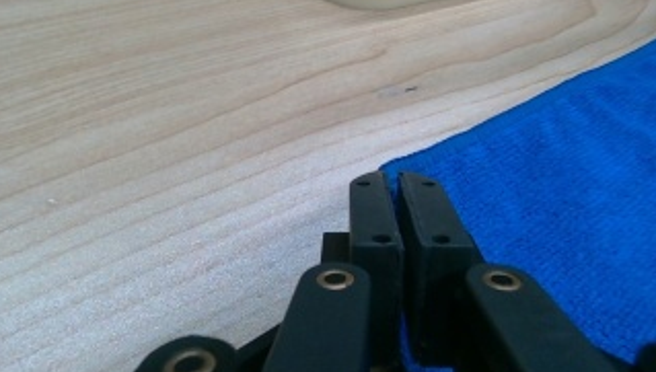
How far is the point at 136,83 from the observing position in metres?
0.145

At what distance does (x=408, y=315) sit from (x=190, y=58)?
4.57 inches

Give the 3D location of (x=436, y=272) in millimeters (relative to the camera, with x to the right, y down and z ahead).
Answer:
(19, 15, 76)

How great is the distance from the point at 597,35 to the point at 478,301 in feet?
0.653

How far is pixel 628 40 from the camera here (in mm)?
210

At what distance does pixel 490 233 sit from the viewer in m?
0.123

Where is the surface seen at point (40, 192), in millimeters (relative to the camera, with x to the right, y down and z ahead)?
(-75, 2, 119)

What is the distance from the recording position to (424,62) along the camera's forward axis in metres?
0.174

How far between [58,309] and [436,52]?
15.4 cm

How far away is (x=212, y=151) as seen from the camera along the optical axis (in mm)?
135

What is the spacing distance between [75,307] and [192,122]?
0.201 ft

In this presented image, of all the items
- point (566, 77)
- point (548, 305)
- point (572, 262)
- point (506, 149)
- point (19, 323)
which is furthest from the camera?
point (566, 77)

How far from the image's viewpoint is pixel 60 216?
0.116 meters

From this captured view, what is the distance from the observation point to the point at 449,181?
0.132 meters

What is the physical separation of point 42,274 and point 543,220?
5.47 inches

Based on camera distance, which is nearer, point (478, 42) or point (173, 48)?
point (173, 48)

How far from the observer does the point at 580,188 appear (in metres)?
0.147

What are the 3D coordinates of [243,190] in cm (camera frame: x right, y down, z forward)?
(-2.4, 0.1, 13.0)

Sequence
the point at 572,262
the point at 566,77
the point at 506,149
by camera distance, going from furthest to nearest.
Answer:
1. the point at 566,77
2. the point at 506,149
3. the point at 572,262

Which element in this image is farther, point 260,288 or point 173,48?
point 173,48

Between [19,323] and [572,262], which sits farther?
[572,262]

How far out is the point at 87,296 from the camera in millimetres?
107
